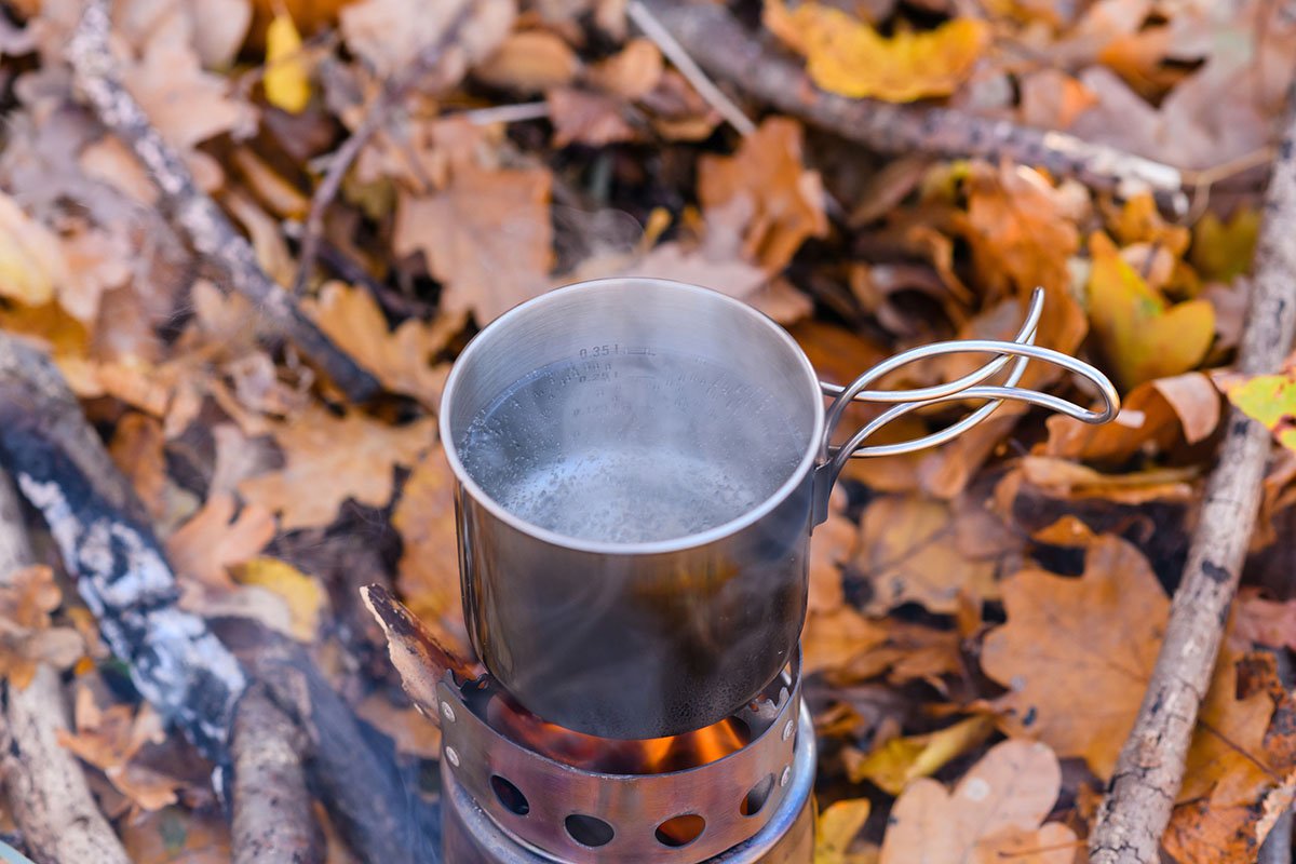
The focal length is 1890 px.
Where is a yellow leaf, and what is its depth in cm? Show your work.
Position in the image: (1142, 322)
Opposite edges: (1090, 240), (1187, 369)
Size in pixels = sqrt((1187 - 1090)^2 + (369 - 240)^2) = 161 px
True size: about 5.6 cm
Depth = focal length * true size / size in pixels = 1890 * 5.6 / 161 = 65.7 cm
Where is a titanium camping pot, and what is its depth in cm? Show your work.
Position in the image: (659, 495)
Opposite edges: (467, 609), (1037, 293)
Size in pixels = sqrt((1037 - 467)^2 + (609 - 293)^2) = 652 px
True size: about 16.4 cm
Depth = focal length * true size / size in pixels = 1890 * 16.4 / 652 = 47.5 cm
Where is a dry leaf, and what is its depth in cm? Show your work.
Position in the image: (1080, 650)
Opposite edges: (1051, 746), (1110, 537)
Size in pixels = sqrt((1110 - 1051)^2 + (746 - 537)^2) = 217 px
True size: about 7.0 cm
Depth = focal length * true size / size in pixels = 1890 * 7.0 / 217 = 61.0 cm
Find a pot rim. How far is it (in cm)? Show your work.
Position in the image: (646, 545)
Opposite edges: (441, 432), (822, 423)
Size in pixels = sqrt((822 - 441)^2 + (432 - 423)^2) = 381 px
True size: about 8.9 cm
Depth = focal length * true size / size in pixels = 1890 * 8.9 / 381 = 44.1 cm
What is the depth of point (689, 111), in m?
0.769
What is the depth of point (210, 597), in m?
0.620
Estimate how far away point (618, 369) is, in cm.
49.6
